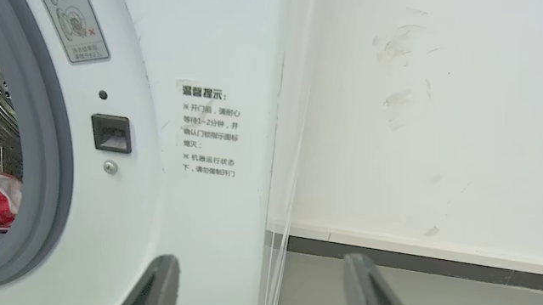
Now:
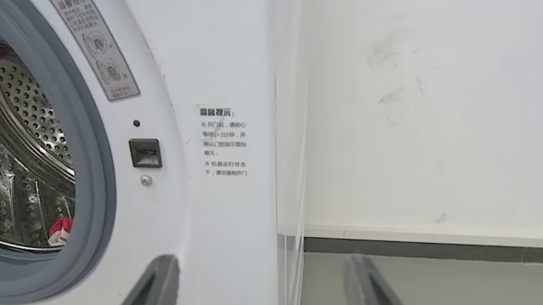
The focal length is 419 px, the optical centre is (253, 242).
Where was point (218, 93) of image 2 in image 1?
[208, 69]
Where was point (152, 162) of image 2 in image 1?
[119, 146]
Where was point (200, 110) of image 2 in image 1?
[184, 88]
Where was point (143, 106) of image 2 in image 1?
[112, 74]
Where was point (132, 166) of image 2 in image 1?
[93, 148]
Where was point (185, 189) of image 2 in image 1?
[157, 184]
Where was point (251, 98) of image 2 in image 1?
[249, 81]
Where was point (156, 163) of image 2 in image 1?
[124, 147]
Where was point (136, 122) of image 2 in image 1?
[102, 94]
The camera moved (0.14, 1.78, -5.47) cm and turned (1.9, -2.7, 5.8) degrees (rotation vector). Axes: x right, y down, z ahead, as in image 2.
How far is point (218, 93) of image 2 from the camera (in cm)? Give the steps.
In image 1: (208, 69)
Lens distortion: small
Without the rotation = (208, 69) rotated by (-1.9, 2.7, -5.8) degrees = (212, 90)
Disparity in x = 212 - 218 = -6 px, too small to triangulate
Depth by eye ~ 26.2 cm
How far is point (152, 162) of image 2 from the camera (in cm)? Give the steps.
In image 1: (119, 146)
Lens distortion: small
Without the rotation = (119, 146) rotated by (-1.9, 2.7, -5.8) degrees = (133, 174)
Disparity in x = 133 - 152 = -19 px
Pixels from centre = 133 - 253 = -120 px
Depth = (focal length * move right - pixels from centre * move ahead) / disparity = (419 * 0.14 - (-120) * (-5.47)) / (-19) = (58.66 - 656.4) / (-19) = -597.74 / (-19) = 31.5 cm
